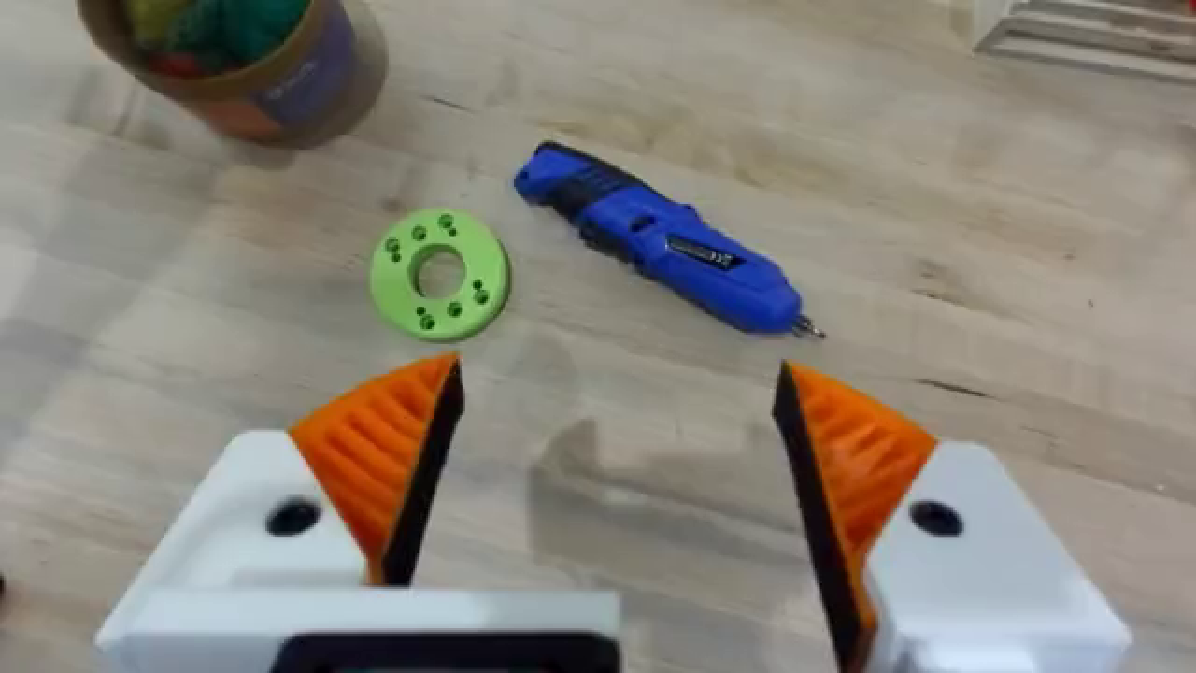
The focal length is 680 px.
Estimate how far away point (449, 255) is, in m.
0.41
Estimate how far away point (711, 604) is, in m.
0.37
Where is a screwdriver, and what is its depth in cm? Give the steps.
Position in the image: (666, 238)
Edge pixels: (527, 161), (811, 323)
Span in the image = √((811 − 527)² + (323 − 161)²) = 327 px
Physical span ≈ 18.4 cm
Distance = focal length × physical span ÷ span in the image = 680 × 18.4 ÷ 327 = 38.3 cm
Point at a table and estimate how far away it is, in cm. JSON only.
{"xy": [1047, 281], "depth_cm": 40.6}
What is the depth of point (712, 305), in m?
0.37
